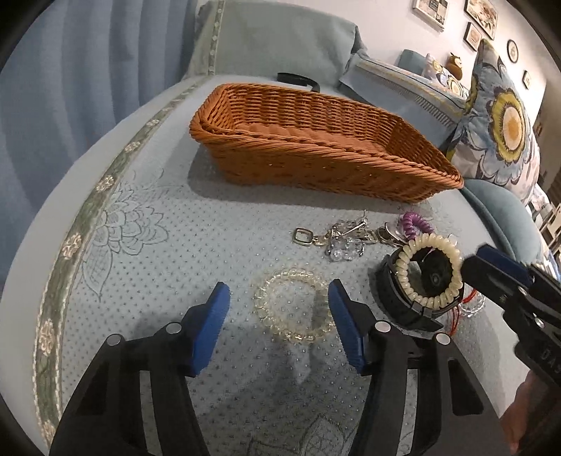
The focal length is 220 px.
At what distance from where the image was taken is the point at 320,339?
116mm

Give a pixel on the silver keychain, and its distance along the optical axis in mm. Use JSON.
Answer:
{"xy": [336, 239], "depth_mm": 168}

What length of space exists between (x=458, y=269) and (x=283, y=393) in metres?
0.136

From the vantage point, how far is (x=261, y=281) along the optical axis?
0.136 m

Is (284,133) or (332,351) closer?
(332,351)

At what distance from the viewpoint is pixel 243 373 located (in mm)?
96

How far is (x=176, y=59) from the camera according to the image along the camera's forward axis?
2.199 feet

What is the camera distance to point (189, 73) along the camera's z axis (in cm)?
73.0

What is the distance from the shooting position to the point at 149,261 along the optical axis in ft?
0.427

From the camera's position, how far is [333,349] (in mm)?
112

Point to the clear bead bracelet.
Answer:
(294, 309)

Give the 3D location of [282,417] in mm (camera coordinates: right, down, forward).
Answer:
(1, 97, 82)

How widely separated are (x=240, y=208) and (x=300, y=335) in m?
0.110

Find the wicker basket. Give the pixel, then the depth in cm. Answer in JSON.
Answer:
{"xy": [315, 164], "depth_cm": 16.7}

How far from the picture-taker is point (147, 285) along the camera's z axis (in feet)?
0.388

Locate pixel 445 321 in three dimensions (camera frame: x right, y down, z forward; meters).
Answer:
(0.139, 0.075, 0.129)

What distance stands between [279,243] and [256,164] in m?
0.064

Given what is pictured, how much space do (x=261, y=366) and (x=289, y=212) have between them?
0.400 feet

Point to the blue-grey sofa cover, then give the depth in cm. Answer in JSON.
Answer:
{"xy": [147, 253], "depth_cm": 13.4}

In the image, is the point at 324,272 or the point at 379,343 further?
the point at 324,272
